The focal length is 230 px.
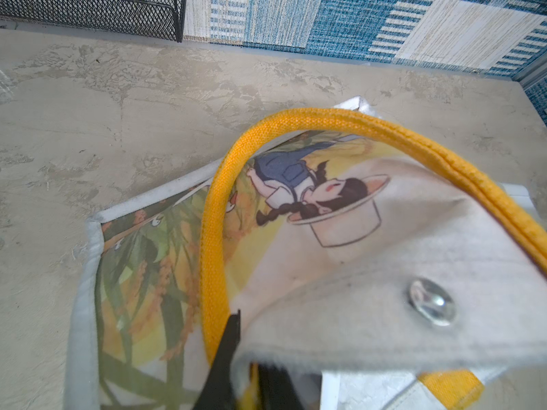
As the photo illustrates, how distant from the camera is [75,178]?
27.4 centimetres

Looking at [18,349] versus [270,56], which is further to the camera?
[270,56]

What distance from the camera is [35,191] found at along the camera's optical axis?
257mm

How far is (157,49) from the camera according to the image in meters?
0.381

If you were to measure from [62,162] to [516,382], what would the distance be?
644mm

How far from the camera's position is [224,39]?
428mm

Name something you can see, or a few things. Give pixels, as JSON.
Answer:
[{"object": "yellow handle", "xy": [214, 230]}]

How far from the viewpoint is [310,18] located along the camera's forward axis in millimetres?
431

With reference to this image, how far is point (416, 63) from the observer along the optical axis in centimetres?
53.7

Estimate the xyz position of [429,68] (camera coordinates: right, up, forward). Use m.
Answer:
(0.347, 0.289, 0.544)

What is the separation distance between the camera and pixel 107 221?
25.6cm

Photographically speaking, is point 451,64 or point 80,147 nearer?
point 80,147

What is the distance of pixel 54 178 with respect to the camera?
268 millimetres

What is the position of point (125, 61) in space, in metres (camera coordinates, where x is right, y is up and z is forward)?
(-0.249, 0.226, 0.357)

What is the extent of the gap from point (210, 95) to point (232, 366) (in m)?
0.386

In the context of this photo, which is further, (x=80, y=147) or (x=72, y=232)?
(x=80, y=147)

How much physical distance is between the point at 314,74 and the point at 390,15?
0.586 ft

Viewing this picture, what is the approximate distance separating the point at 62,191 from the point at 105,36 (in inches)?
11.00
